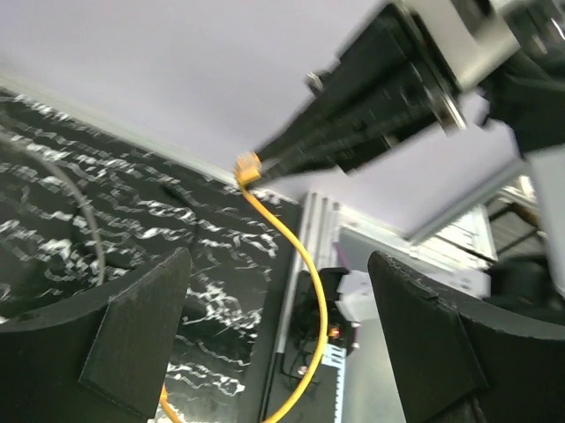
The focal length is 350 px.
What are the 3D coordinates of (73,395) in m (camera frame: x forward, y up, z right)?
(0.071, -0.038, -0.044)

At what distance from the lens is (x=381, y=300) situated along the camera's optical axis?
0.451ft

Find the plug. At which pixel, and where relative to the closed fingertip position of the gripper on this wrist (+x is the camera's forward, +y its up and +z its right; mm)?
(247, 167), offset (63, 48, -20)

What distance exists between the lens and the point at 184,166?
0.718m

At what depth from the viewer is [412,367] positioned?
104 millimetres

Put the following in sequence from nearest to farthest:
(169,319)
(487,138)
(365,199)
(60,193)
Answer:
(169,319), (60,193), (487,138), (365,199)

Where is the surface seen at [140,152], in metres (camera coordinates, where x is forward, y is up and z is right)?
(0.693, 0.125, -0.289)

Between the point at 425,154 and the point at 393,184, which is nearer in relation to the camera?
the point at 425,154

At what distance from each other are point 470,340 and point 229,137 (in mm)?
700

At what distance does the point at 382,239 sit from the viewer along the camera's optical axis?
2.717 ft

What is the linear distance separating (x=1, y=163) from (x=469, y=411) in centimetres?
72.9

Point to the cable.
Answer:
[320,304]

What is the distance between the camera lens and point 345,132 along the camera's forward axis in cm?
20.1

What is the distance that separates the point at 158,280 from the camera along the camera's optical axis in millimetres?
115

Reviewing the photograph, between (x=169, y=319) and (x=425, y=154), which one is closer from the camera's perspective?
(x=169, y=319)

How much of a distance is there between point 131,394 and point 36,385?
4.0cm

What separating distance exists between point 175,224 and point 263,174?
465 millimetres

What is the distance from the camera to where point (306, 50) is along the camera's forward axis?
56.2cm

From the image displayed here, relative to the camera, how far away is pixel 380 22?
175 millimetres
